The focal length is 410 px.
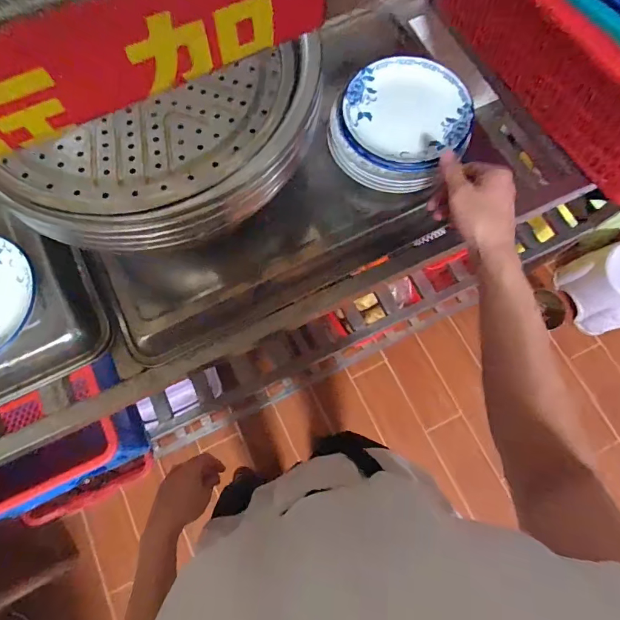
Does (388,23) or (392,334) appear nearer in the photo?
(388,23)

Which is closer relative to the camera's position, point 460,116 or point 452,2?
point 460,116

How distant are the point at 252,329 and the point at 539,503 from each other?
0.370 m

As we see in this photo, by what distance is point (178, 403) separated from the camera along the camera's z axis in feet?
3.827

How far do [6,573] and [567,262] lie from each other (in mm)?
2106

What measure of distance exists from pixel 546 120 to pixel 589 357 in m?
1.085

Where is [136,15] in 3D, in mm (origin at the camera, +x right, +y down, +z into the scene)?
(-54, -91, 126)

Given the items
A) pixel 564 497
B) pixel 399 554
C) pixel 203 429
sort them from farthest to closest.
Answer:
pixel 203 429, pixel 564 497, pixel 399 554

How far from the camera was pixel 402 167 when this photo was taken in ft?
1.653

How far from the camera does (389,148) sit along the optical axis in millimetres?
507

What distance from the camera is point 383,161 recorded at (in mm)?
507

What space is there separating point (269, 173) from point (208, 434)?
110.8 centimetres

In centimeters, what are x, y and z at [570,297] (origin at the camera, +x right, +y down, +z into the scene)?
(89.1, -4.1, 145.5)

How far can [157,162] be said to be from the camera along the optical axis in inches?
14.56

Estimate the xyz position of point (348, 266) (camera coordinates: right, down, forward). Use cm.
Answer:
(5.1, -5.8, 56.2)

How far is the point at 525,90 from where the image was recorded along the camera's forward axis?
610 millimetres

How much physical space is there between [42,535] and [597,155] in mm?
1689

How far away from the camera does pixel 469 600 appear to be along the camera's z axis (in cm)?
27.7

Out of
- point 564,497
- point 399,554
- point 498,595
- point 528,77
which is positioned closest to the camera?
point 498,595

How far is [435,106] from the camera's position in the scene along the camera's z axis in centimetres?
52.8

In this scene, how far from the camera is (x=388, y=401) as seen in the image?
145.2cm

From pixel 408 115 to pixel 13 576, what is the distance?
64.03 inches
